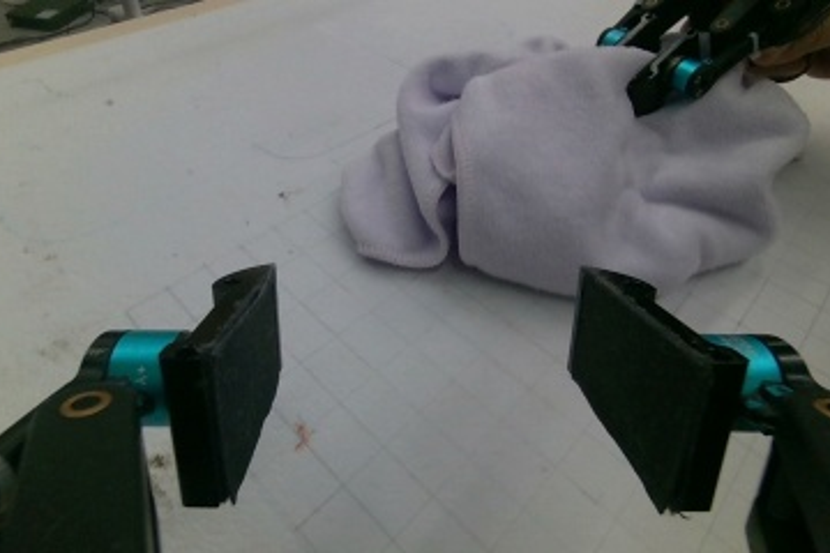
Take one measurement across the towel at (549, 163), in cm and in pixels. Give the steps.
True size ≈ 18.2 cm
Endpoints: (384, 136), (770, 201)
Size in pixels = √((770 − 384)² + (201 − 136)²) = 391 px
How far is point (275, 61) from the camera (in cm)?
37.8
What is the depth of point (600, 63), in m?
0.226
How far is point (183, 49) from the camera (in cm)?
38.5
